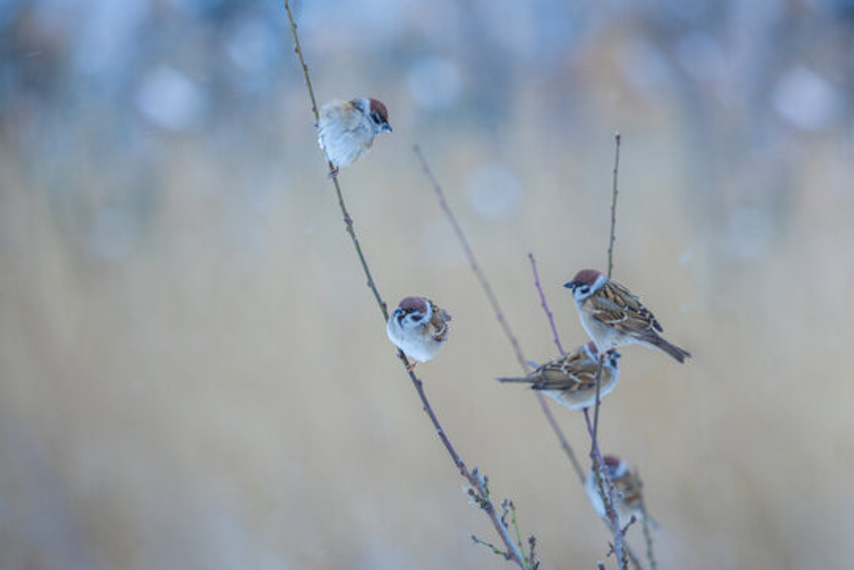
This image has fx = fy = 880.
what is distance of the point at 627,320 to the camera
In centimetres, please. approximately 84.8 cm
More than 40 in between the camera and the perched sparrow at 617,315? no
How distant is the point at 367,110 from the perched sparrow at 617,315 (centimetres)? approximately 32.1 cm
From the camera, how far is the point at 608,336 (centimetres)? approximately 84.3 cm
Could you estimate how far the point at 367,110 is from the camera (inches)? approximately 34.7 in
